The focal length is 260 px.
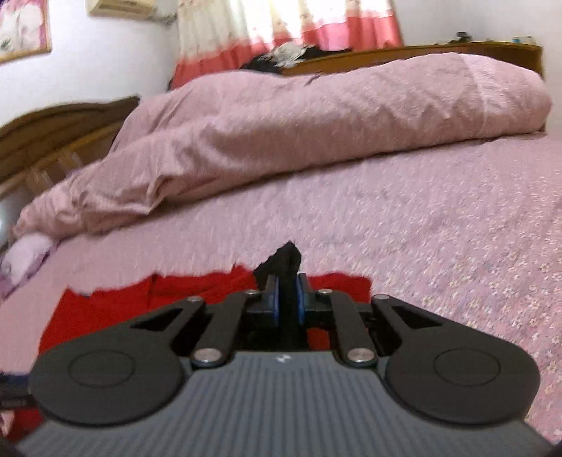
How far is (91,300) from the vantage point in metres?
0.29

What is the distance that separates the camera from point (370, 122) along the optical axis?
1.509 feet

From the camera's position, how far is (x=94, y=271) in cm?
43.2

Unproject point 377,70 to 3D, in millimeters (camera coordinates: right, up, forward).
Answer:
(219, 340, 518)

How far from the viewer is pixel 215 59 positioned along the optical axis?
217.5 cm

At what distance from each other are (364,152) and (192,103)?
733mm

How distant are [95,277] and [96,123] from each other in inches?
61.33

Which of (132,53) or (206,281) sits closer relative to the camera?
(206,281)

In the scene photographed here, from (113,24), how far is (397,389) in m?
2.67

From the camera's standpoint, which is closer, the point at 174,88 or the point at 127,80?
the point at 127,80

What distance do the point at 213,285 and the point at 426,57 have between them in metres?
0.74

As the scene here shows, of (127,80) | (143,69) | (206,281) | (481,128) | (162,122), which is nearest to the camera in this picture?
(206,281)

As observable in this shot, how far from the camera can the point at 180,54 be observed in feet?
7.02

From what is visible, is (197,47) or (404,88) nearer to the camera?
(404,88)

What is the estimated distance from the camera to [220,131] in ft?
1.68

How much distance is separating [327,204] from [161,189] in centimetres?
37.7

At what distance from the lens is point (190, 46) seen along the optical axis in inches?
83.39

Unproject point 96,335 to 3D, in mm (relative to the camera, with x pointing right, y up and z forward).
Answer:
(-53, -34, 53)

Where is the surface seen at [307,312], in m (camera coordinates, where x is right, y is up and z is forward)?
(0.008, -0.035, 0.090)

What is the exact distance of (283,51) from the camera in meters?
2.05

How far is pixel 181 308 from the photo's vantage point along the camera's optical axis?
80mm

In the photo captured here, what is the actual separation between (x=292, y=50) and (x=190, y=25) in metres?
1.12

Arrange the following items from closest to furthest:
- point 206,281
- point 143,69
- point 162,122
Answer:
point 206,281, point 162,122, point 143,69
